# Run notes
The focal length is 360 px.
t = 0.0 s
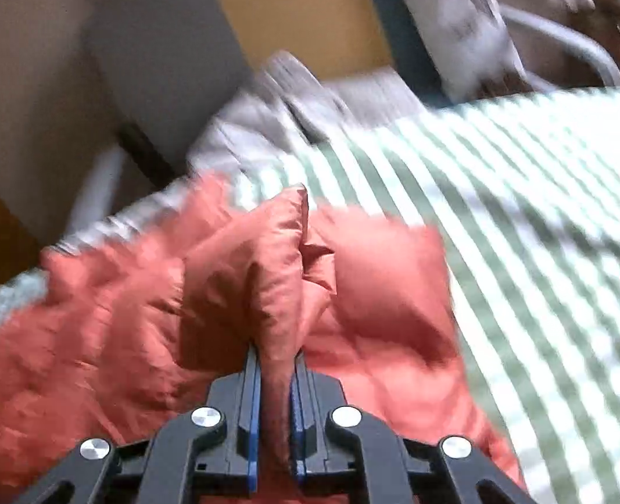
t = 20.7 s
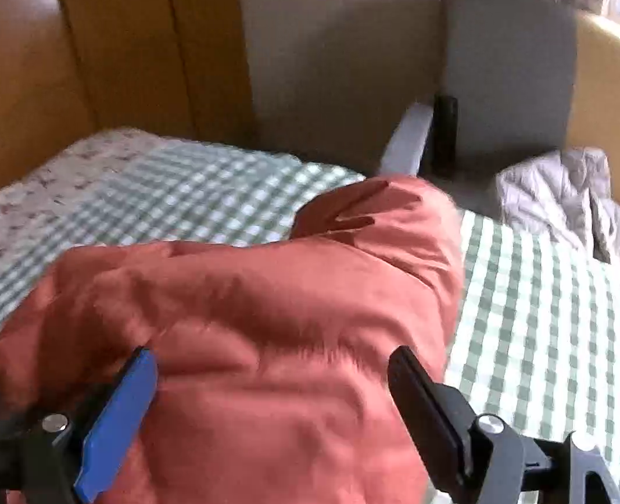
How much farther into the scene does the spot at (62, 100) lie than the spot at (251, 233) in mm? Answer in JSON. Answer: {"value_mm": 306}
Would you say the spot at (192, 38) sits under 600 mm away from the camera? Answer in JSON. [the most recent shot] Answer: {"value": false}
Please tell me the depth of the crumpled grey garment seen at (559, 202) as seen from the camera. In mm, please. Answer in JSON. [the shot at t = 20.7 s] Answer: {"value_mm": 636}
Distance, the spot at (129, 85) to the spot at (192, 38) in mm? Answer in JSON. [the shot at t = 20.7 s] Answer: {"value_mm": 305}
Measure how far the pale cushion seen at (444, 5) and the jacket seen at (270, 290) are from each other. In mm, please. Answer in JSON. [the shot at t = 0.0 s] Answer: {"value_mm": 973}
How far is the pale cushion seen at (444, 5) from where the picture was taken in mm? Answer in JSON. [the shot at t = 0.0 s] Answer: {"value_mm": 728}
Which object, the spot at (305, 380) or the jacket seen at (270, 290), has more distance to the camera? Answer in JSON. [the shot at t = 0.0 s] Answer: {"value": "jacket seen at (270, 290)"}
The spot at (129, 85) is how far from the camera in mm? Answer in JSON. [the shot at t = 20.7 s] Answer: {"value_mm": 890}
